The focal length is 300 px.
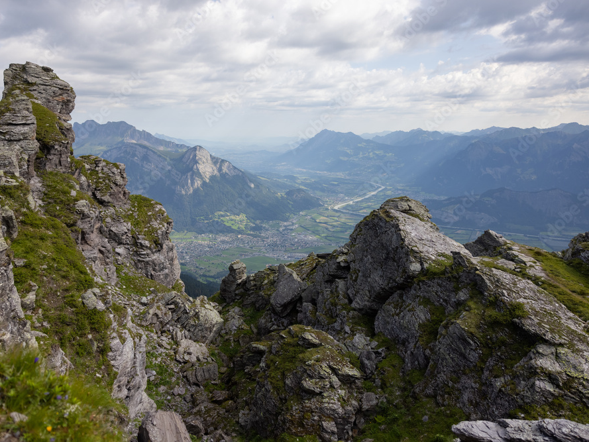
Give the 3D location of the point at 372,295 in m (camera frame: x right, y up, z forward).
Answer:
(8.47, -8.20, 33.35)

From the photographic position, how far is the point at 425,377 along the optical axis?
78.5 ft

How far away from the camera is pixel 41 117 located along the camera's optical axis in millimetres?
40467

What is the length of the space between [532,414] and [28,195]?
4420cm

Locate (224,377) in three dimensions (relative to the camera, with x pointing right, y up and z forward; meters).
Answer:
(-8.51, -18.82, 35.90)

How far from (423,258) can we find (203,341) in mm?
31043

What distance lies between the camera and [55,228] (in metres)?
29.2

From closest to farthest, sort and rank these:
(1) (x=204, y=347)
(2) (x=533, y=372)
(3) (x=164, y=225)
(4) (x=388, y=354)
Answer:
(2) (x=533, y=372) → (4) (x=388, y=354) → (1) (x=204, y=347) → (3) (x=164, y=225)

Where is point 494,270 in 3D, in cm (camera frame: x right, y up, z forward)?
(1675, -419, 2610)

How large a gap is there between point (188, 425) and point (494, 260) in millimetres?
32480

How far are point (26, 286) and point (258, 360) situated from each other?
2375cm

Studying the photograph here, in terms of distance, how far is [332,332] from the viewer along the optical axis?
34.2 m

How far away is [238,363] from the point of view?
119 ft

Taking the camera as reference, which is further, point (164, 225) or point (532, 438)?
point (164, 225)

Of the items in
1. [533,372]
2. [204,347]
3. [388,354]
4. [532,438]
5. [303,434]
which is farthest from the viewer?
[204,347]

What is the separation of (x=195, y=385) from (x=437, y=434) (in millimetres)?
25385

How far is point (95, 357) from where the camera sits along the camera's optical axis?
860 inches

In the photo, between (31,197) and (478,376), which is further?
(31,197)

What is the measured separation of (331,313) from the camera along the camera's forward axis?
3654 centimetres

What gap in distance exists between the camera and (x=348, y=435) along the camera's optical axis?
74.4 feet

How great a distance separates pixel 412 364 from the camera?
25.6 metres

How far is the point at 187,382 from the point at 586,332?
35.4 metres

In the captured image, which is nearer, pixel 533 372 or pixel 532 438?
pixel 532 438
